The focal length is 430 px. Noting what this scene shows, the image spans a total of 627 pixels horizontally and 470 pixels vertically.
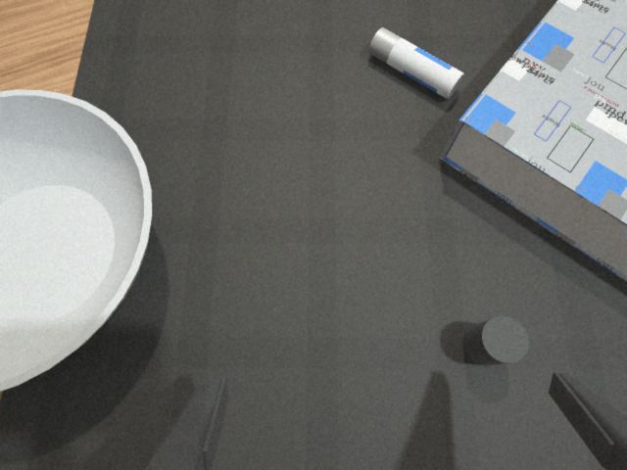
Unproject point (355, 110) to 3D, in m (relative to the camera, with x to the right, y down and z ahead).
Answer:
(0.022, -0.066, 0.224)

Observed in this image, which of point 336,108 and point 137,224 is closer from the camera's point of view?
point 137,224

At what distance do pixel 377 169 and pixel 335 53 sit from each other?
0.248 ft

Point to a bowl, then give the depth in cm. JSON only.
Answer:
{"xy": [64, 226], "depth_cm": 20.0}

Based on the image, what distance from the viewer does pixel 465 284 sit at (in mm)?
193

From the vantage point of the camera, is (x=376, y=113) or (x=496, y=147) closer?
(x=496, y=147)

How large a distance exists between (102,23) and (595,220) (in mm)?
275

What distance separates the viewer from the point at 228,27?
244 millimetres

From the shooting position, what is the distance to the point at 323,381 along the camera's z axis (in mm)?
179

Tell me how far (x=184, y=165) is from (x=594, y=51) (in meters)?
0.200

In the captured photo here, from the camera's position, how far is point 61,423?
0.175 meters

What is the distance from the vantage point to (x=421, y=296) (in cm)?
19.1

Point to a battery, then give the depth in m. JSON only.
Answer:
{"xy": [415, 63], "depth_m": 0.218}

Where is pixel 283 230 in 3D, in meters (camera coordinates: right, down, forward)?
(-0.014, -0.002, 0.202)

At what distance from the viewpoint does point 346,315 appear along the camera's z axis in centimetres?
18.9

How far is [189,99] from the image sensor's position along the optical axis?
22.8 centimetres

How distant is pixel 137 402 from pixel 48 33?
0.212 m

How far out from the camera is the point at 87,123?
18.8cm

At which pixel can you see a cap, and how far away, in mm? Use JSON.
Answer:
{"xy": [496, 341], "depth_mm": 162}
